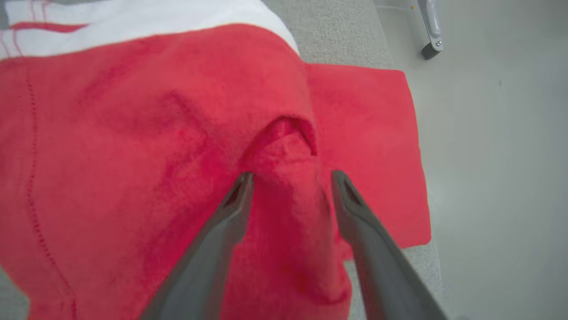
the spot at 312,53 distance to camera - 0.206 metres
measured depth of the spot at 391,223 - 0.175 metres
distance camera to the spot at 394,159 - 0.186 metres
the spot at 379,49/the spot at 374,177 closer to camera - The spot at 374,177
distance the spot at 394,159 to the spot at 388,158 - 0.006 metres
